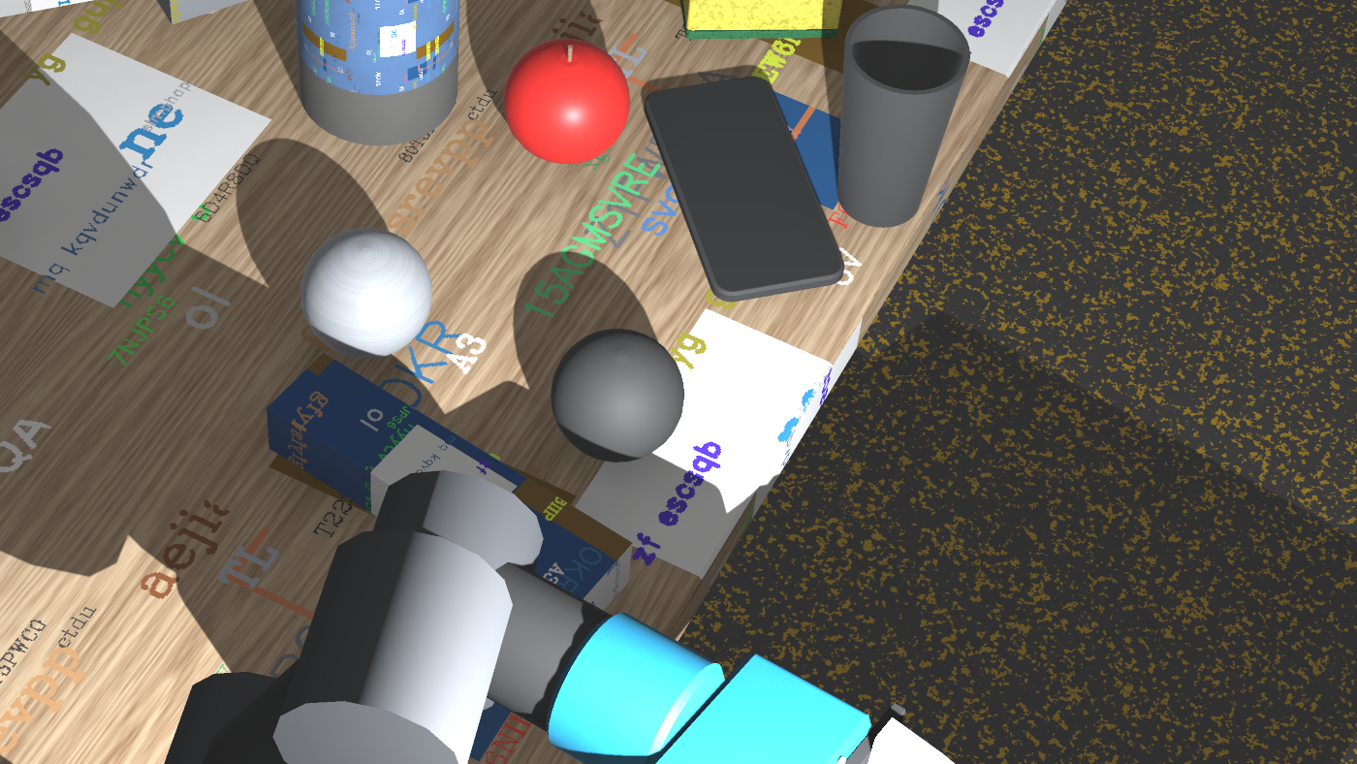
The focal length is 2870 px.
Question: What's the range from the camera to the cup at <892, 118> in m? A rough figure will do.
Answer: 1.5 m.

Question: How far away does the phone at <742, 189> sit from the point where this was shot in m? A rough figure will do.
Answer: 1.6 m.

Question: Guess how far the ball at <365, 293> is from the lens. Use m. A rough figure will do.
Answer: 1.4 m.

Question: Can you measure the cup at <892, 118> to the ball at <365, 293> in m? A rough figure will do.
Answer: 0.3 m.

